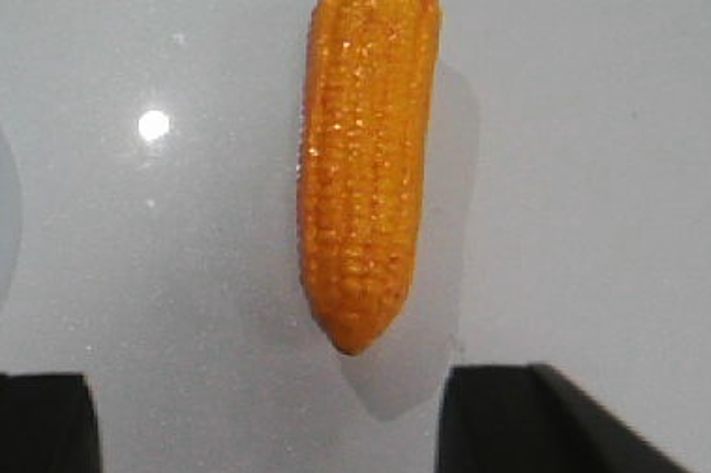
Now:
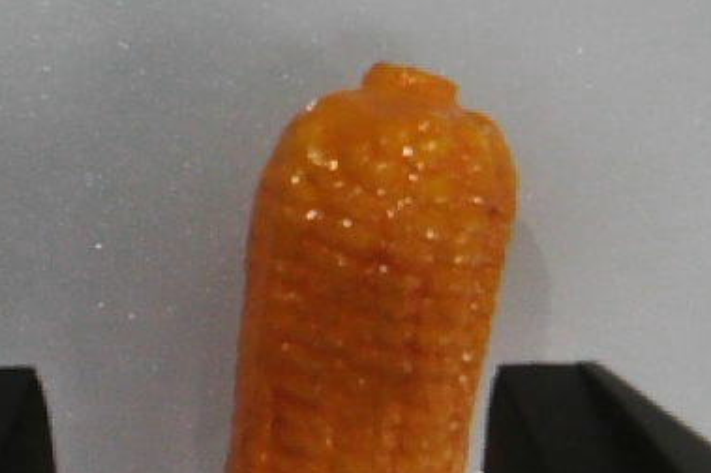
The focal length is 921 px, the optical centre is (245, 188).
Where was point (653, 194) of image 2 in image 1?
[528, 52]
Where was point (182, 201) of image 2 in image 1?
[272, 81]
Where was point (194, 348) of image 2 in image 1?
[280, 150]
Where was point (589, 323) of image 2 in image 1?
[501, 116]
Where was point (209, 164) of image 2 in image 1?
[286, 62]
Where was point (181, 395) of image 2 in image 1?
[274, 175]
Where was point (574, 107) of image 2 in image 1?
[480, 17]
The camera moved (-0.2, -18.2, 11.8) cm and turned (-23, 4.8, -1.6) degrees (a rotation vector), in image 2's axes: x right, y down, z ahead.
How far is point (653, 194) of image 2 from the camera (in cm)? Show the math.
Match in image 1: (528, 52)
Lens distortion: small
With the camera's turn undone = (528, 52) rotated by (23, -4.8, 1.6) degrees = (491, -356)
Parallax in y = -356 - 194 = -550 px
Pixels from centre = -356 - 188 = -544 px
Depth = (focal length * move down - pixels from centre * move ahead) / parallax = (921 * (-18.2) - (-544) * 11.8) / (-550) = (-16762.2 - (-6419.2)) / (-550) = -10343 / (-550) = 18.8 cm
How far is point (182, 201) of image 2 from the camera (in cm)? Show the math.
Match in image 1: (272, 81)
Lens distortion: small
With the camera's turn undone = (272, 81) rotated by (23, -4.8, 1.6) degrees = (201, -336)
Parallax in y = -336 - 201 = -537 px
Pixels from centre = -336 - 188 = -524 px
Depth = (focal length * move down - pixels from centre * move ahead) / parallax = (921 * (-18.2) - (-524) * 11.8) / (-537) = (-16762.2 - (-6183.2)) / (-537) = -10579 / (-537) = 19.7 cm
